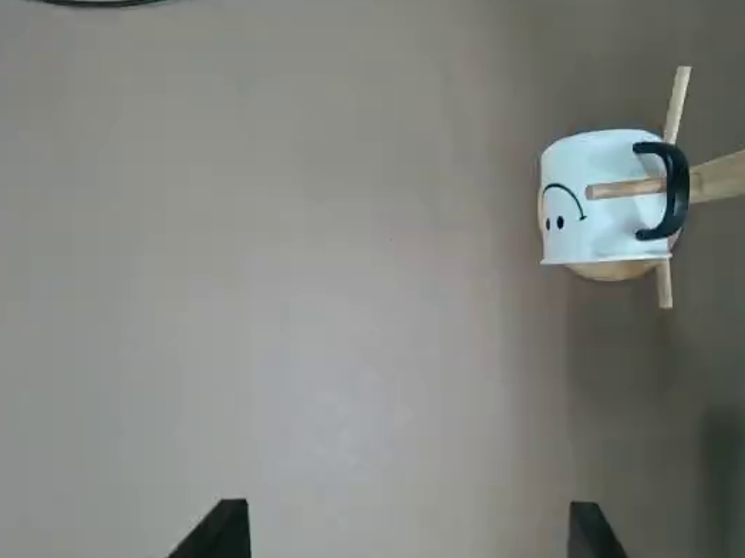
Operator: Is the fingertip distance to the mug at (589, 217) shorter than 21 inches?
Robot: yes
